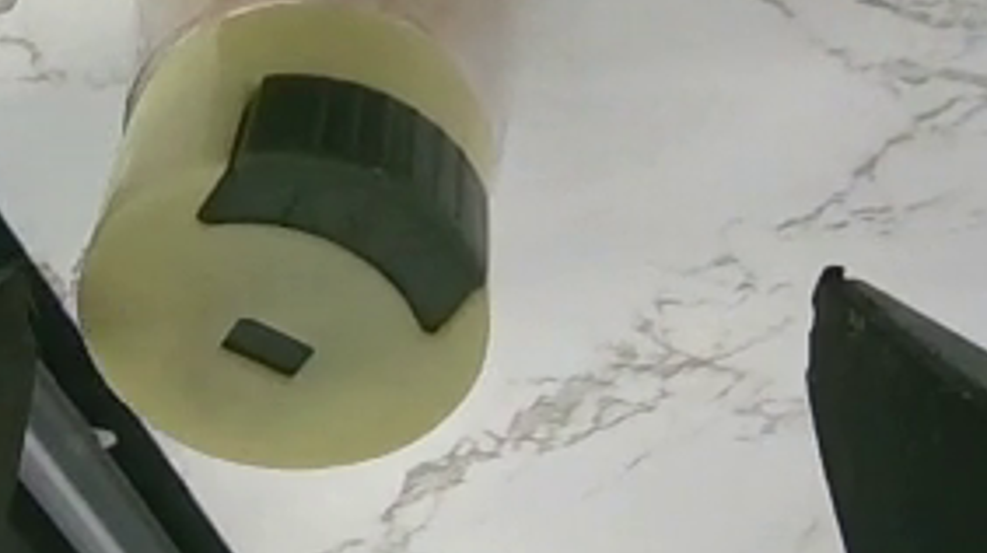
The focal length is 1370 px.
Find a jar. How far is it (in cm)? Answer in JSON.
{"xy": [281, 295], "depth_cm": 15.0}
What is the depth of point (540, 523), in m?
0.328
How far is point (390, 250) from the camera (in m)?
0.148
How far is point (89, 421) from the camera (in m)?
0.324
